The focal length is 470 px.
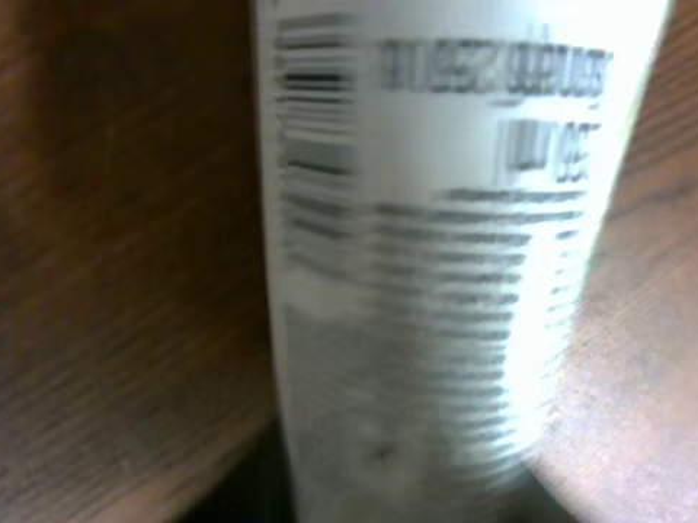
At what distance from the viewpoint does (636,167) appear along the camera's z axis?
4.58 inches

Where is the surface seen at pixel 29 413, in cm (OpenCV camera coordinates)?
(-5.5, 2.6, 8.4)

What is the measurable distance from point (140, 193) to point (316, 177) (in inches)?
1.16

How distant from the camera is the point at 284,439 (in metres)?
0.08

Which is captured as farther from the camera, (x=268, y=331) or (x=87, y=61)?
(x=268, y=331)

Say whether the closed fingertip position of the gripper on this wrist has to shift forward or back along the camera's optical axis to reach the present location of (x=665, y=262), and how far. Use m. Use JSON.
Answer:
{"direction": "forward", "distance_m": 0.040}

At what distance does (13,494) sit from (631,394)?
168 millimetres

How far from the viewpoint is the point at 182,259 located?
0.276 feet

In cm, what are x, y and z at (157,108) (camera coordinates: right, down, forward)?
(-3.0, -2.4, 7.5)

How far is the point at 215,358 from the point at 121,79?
5.1 centimetres

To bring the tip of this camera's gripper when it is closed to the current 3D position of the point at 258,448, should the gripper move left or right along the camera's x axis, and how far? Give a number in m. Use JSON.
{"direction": "left", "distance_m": 0.020}

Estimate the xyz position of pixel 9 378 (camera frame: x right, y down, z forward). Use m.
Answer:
(-0.056, 0.019, 0.081)

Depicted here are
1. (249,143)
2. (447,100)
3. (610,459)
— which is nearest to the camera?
(447,100)

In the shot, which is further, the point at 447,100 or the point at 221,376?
the point at 221,376

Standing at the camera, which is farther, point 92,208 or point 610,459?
point 610,459

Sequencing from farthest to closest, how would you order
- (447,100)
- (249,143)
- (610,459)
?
1. (610,459)
2. (249,143)
3. (447,100)

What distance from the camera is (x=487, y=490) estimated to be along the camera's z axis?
2.61 inches

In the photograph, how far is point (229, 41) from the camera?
0.07 metres

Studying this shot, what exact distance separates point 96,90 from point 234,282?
0.04 m

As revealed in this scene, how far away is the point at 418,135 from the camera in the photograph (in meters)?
0.06

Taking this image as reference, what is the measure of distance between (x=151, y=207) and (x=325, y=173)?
0.100ft

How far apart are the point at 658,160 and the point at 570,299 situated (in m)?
0.04

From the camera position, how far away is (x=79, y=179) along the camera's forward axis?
0.244 ft

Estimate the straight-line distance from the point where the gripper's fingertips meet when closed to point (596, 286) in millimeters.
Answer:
76

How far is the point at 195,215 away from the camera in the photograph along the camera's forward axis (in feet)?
0.27

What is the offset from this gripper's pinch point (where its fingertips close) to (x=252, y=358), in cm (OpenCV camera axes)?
(-2.5, -1.5, 0.1)

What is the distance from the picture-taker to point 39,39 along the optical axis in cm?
6.7
